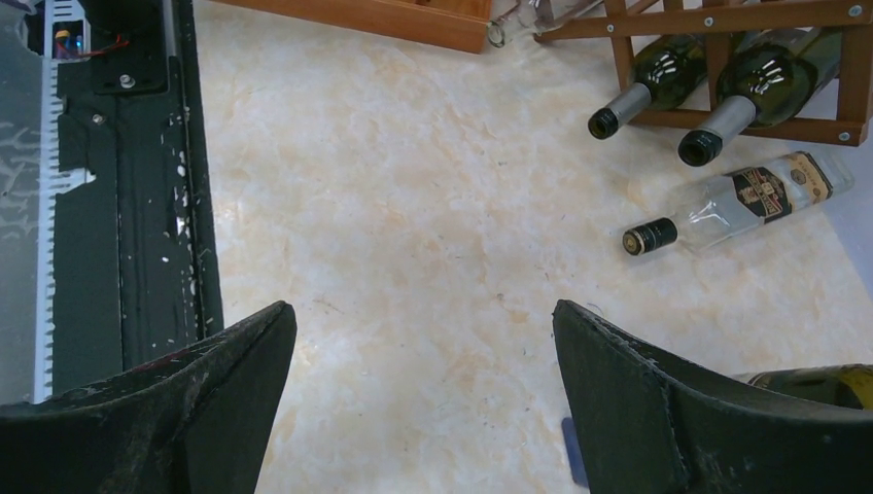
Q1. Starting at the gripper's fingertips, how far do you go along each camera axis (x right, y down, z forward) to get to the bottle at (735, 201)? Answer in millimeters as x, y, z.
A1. (311, -71, 304)

